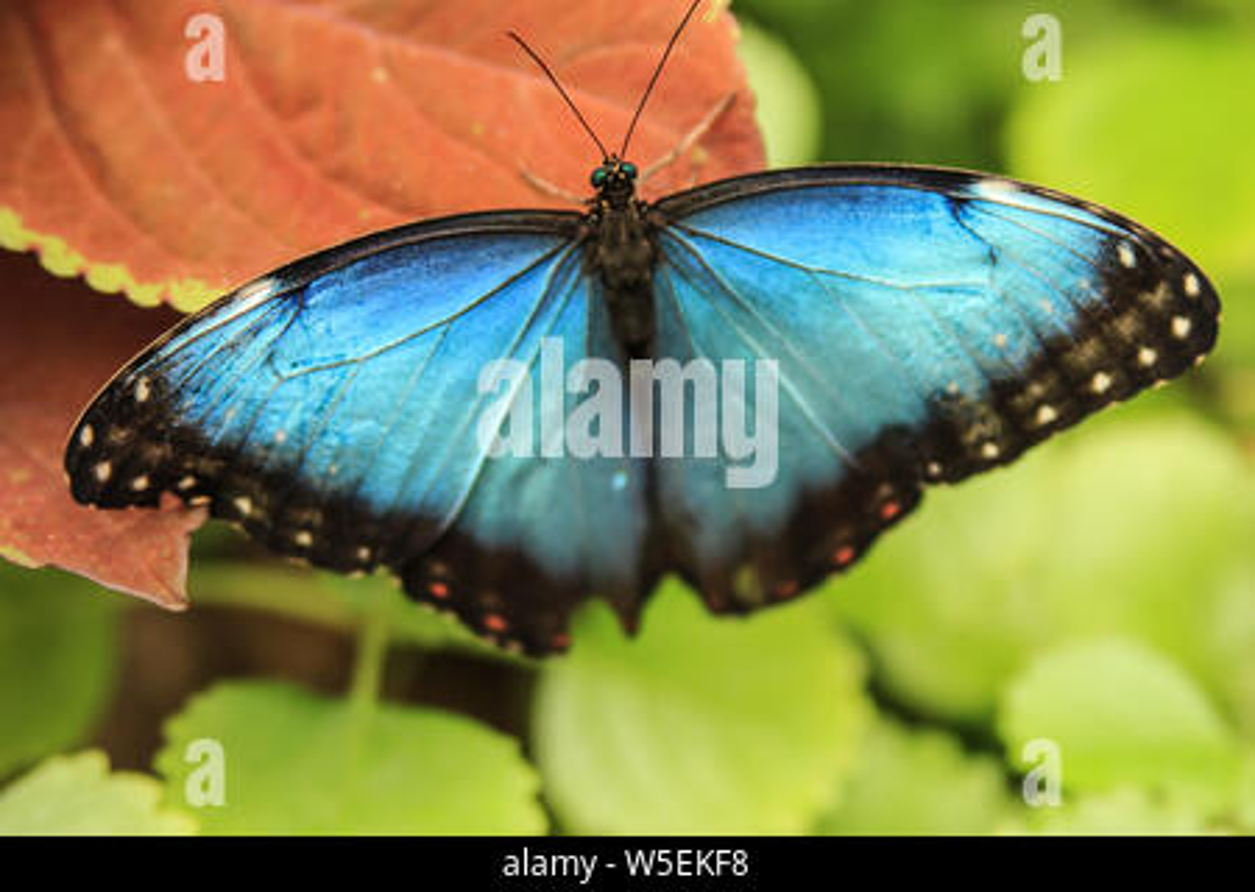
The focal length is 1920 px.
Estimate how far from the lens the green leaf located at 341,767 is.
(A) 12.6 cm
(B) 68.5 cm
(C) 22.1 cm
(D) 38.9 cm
(C)
